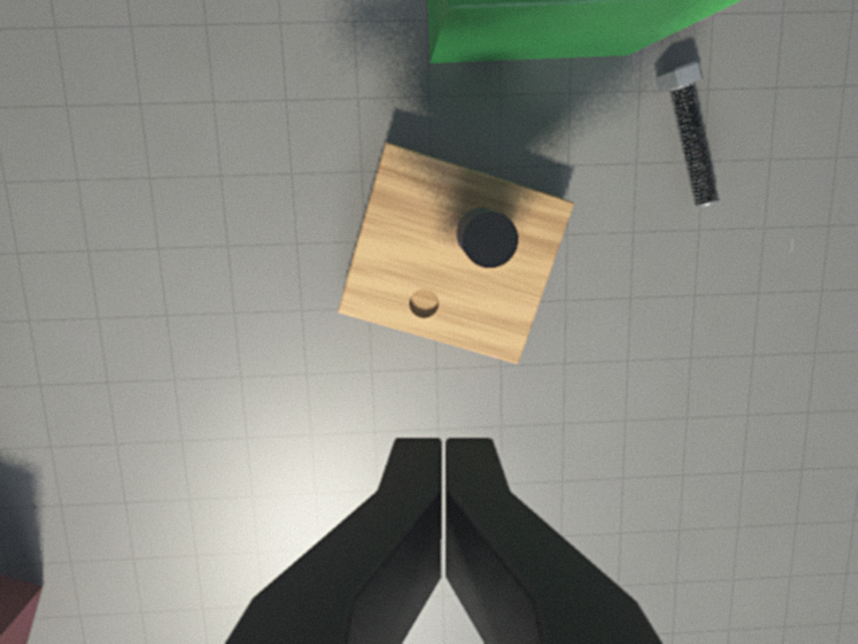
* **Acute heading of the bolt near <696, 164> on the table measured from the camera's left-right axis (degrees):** 72
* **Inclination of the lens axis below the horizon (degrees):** 77
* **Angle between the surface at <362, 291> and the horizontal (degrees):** 0
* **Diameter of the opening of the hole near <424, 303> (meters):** 0.010
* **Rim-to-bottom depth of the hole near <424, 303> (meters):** 0.004
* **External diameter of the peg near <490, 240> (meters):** 0.016
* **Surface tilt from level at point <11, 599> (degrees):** 90
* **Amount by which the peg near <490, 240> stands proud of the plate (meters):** 0.019
